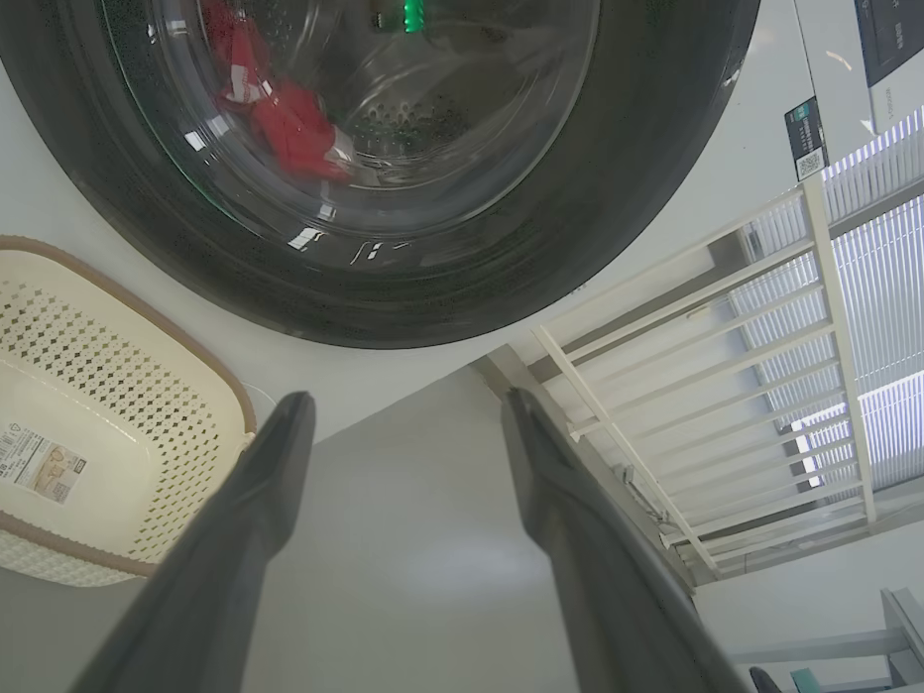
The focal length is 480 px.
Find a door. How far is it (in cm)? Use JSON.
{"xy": [644, 176], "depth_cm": 34.6}
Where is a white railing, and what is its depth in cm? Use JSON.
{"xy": [836, 296], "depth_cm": 155.2}
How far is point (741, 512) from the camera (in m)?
2.503
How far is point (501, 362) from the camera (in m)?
1.687
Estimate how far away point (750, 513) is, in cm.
250.4
